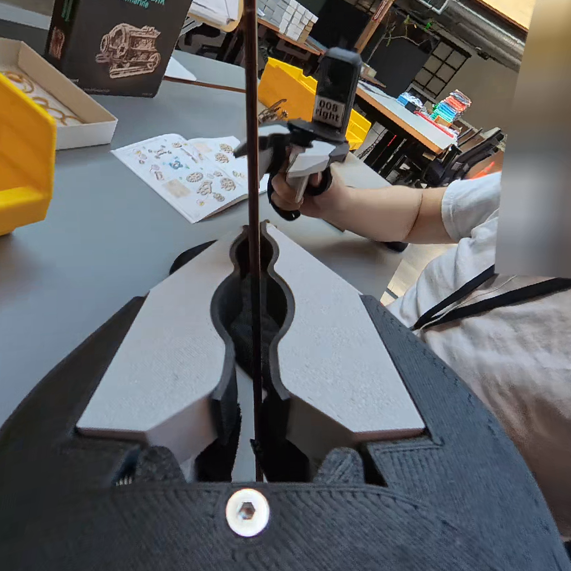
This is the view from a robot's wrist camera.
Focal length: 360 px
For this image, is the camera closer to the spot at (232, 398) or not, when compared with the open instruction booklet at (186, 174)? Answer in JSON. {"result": true}
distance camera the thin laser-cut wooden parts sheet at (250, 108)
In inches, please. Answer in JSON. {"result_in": 4.3}
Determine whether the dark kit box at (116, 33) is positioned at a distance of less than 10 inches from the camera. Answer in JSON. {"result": false}
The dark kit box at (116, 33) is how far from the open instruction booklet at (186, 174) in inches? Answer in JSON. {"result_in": 8.3}
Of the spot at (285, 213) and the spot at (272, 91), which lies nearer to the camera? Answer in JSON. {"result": "spot at (285, 213)"}
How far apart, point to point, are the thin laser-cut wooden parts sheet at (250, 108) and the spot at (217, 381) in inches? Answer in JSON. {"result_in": 3.3}
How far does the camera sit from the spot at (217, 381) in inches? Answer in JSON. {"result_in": 2.9}
